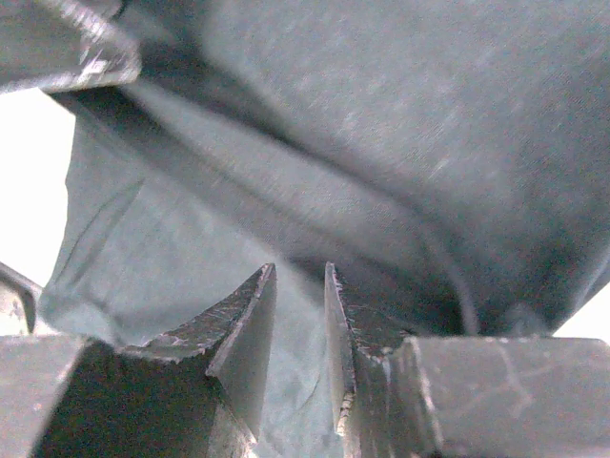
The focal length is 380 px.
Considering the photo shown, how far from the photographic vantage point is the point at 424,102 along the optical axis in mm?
133

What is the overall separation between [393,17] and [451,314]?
0.379 feet

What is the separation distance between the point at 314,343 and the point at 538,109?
0.165 m

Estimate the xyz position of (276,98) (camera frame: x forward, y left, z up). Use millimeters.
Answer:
(155, 15, 53)

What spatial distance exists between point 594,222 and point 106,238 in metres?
0.252

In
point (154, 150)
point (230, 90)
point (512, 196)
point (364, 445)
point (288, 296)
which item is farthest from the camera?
point (288, 296)

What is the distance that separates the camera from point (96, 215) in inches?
9.21

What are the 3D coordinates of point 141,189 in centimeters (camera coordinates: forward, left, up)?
(21.3, 9.8, 2.1)

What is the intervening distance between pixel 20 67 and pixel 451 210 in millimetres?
153

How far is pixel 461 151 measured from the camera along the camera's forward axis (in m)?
0.135

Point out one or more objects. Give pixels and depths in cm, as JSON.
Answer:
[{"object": "rumpled cloth", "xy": [429, 124], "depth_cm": 13.5}]

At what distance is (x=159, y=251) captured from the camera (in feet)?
0.744

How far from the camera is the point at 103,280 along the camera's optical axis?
24.7 centimetres

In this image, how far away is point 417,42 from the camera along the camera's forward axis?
0.416 feet

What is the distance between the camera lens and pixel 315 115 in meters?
0.152

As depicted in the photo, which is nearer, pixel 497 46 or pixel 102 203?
pixel 497 46

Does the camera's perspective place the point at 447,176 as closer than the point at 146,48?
Yes

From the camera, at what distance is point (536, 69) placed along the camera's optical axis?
0.382ft
